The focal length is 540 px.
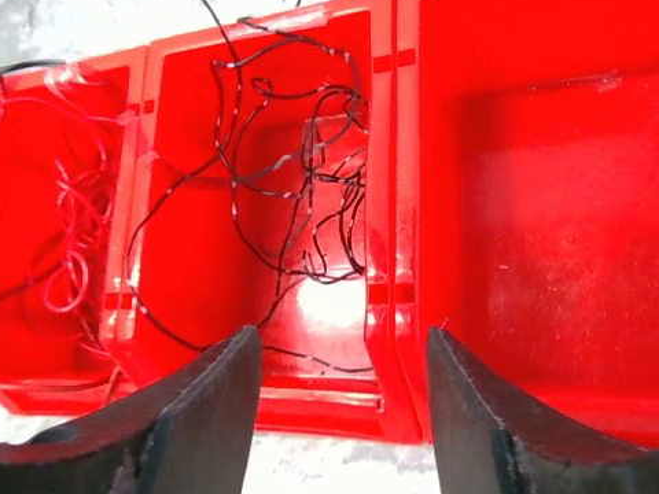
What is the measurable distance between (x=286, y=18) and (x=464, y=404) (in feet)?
0.615

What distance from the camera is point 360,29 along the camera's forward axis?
0.223 metres

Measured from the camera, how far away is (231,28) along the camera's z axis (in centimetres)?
24.0

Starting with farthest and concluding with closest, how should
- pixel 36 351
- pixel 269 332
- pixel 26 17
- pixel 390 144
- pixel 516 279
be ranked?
1. pixel 26 17
2. pixel 36 351
3. pixel 269 332
4. pixel 516 279
5. pixel 390 144

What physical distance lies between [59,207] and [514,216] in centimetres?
22.6

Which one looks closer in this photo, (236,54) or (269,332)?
(236,54)

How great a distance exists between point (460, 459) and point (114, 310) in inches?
7.09

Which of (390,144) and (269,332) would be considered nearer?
(390,144)

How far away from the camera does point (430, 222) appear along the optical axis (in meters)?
0.199

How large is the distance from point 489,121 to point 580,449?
22.3cm

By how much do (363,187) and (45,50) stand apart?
291 millimetres

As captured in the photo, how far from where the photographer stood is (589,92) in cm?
24.8

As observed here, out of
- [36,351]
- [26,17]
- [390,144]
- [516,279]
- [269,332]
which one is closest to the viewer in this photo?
[390,144]

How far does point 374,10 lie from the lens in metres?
0.214

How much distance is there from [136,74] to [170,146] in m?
0.038

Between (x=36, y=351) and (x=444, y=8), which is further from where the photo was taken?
(x=36, y=351)

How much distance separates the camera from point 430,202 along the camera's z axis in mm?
202

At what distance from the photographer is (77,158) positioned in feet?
1.094

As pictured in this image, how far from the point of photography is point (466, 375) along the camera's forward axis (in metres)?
0.103

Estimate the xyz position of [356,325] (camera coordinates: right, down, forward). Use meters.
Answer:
(0.014, 0.040, 0.269)

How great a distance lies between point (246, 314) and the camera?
0.296m

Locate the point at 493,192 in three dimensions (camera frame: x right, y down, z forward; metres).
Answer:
(0.079, -0.026, 0.256)

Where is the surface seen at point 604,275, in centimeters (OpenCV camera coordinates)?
(12.1, 1.2, 22.8)
